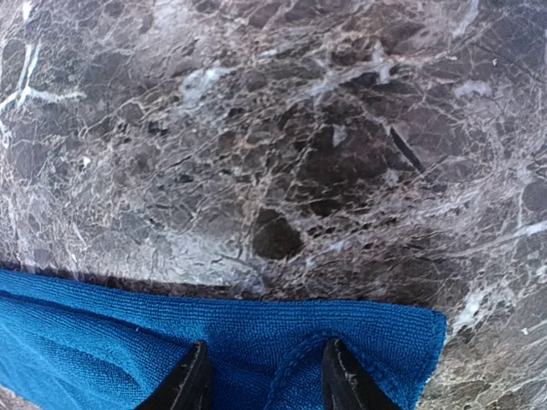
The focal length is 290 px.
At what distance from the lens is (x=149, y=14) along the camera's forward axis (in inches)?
3.34

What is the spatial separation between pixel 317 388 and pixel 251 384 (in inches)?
0.97

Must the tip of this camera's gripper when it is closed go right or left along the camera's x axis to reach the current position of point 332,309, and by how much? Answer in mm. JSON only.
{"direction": "right", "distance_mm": 22}

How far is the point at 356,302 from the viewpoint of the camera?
8.9cm

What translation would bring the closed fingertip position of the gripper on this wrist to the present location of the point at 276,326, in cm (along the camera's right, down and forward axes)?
(0.3, -1.1, -0.1)

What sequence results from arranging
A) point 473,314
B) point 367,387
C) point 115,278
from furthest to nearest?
point 115,278, point 473,314, point 367,387

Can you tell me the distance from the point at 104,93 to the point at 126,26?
0.03 meters

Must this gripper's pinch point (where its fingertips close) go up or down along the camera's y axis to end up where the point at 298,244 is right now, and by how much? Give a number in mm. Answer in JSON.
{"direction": "up", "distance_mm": 40}

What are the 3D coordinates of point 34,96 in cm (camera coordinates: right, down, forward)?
(-10.7, -5.1, 10.0)

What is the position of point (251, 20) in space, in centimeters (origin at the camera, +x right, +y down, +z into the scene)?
(-0.4, -5.9, 8.0)

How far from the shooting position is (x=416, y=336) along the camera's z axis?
8.1cm

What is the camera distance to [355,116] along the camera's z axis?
81 millimetres

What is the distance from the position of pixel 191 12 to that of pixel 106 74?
40mm

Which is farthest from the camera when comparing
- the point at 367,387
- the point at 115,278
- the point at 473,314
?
the point at 115,278

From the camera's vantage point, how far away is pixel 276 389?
0.09 meters

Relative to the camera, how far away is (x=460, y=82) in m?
0.07

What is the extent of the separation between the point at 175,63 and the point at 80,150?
5.2 cm

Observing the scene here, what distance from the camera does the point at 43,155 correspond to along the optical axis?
0.10 metres

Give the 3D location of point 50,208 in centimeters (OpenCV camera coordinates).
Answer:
(-9.8, 0.1, 10.9)

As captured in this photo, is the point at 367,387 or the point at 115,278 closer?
the point at 367,387

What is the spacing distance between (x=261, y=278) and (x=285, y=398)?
0.149 ft

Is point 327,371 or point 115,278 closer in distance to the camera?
point 327,371

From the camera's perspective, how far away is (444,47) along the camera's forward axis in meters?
0.07

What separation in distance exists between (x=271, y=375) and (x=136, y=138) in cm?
9.8

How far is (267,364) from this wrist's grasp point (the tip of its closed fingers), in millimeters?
5

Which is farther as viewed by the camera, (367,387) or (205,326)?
(205,326)

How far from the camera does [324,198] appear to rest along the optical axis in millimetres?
87
